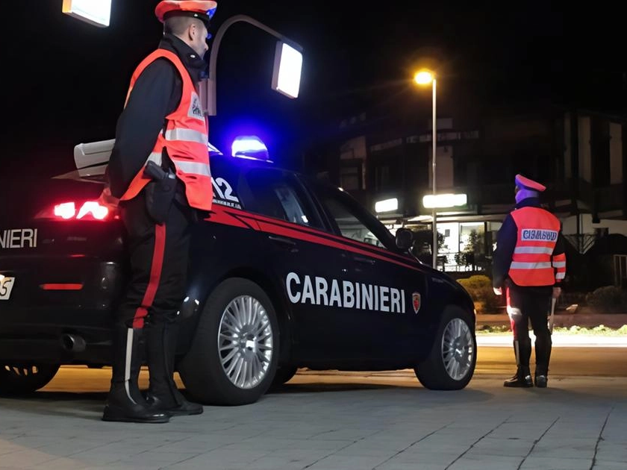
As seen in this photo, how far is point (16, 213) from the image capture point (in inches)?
246

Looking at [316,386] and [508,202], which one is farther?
[508,202]

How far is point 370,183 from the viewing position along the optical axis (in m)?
50.8

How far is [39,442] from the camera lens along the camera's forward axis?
486 cm

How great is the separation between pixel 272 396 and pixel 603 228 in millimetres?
39838

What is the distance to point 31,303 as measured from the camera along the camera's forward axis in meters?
5.95

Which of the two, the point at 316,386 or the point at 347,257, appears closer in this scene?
the point at 347,257

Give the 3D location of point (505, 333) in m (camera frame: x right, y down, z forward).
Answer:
(3.95, 2.02, 22.25)

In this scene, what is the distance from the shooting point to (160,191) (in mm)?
5452

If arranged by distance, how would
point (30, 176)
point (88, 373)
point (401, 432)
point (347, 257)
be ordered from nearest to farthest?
point (401, 432) < point (30, 176) < point (347, 257) < point (88, 373)

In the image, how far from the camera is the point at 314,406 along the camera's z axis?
264 inches

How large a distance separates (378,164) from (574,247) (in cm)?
1107

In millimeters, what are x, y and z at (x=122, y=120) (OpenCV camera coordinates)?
(-963, -577, 5422)

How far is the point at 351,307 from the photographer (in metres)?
7.55

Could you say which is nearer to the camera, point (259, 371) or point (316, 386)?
point (259, 371)

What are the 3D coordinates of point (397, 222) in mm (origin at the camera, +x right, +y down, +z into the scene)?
(3829, -562, 49301)

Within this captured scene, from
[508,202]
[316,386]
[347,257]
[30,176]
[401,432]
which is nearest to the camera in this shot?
[401,432]

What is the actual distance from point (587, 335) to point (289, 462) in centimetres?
1763

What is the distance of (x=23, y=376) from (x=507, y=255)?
4162 millimetres

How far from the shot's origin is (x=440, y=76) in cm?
4635

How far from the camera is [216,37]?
1413 centimetres

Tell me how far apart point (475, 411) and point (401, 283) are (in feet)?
6.18

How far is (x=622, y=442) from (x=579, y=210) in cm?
4095
